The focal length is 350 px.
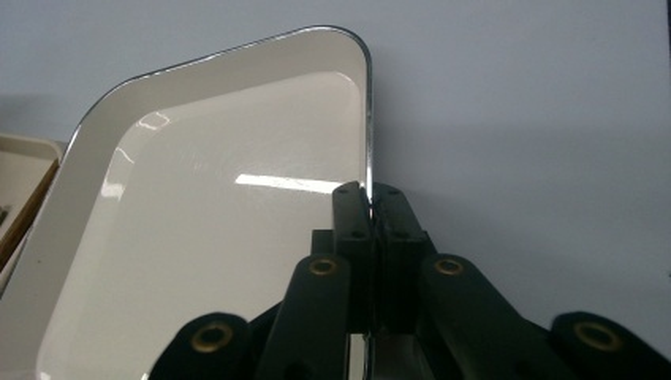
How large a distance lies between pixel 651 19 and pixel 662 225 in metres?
0.072

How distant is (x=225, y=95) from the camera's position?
174 millimetres

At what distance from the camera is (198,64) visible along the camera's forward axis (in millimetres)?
164

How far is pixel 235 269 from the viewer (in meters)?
0.119

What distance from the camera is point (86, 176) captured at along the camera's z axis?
0.173m

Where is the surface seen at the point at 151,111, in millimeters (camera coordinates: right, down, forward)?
(-100, -43, 187)

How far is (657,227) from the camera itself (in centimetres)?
8.9

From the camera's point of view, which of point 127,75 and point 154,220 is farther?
point 127,75

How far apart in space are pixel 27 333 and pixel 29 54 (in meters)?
0.249

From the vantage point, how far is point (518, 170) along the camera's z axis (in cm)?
10.8

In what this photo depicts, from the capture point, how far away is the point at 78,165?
0.171 m

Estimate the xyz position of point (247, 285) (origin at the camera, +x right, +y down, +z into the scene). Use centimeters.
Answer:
(-2.9, 3.1, 11.2)

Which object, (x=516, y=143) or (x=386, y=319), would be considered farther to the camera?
(x=516, y=143)

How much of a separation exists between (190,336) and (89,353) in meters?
0.118

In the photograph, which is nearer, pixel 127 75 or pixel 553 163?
pixel 553 163

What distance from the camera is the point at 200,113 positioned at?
0.577ft

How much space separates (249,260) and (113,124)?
124 millimetres
